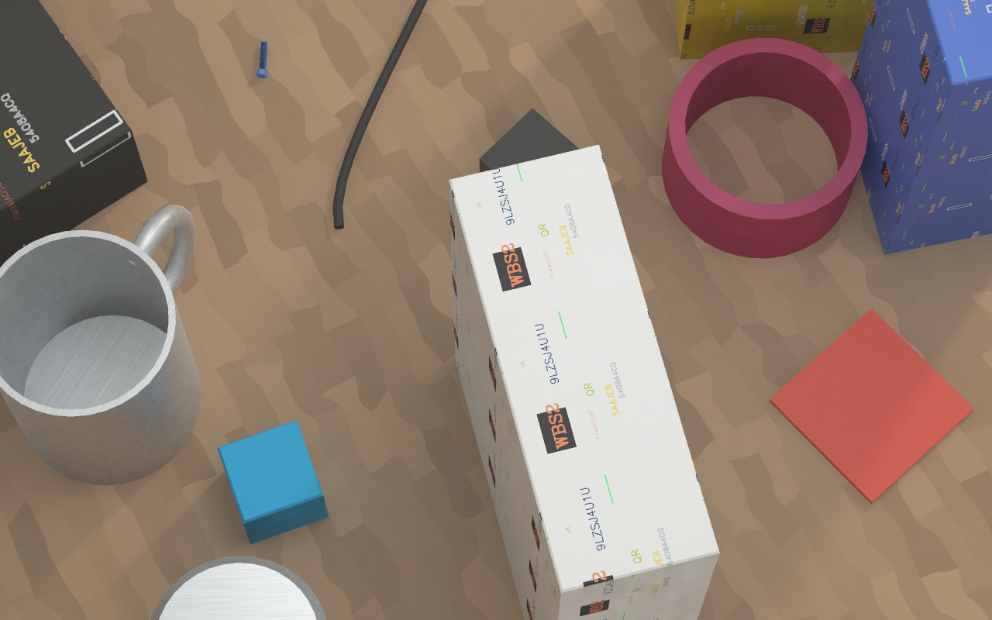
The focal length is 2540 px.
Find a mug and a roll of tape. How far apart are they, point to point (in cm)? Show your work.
Mug: pixel (100, 349), depth ≈ 116.8 cm
Roll of tape: pixel (783, 82), depth ≈ 119.9 cm
Difference in the image plane ≈ 34.2 cm
Depth difference = 119.9 − 116.8 = 3.1 cm
Straight-line distance = √(difference in the image plane² + depth difference²) = √(34.2² + 3.1²) = 34.3 cm
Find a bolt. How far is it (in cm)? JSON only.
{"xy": [262, 69], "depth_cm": 121.7}
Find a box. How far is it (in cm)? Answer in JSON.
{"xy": [573, 398], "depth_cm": 94.2}
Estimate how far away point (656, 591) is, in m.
0.954
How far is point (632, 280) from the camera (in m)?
0.958
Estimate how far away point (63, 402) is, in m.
1.159
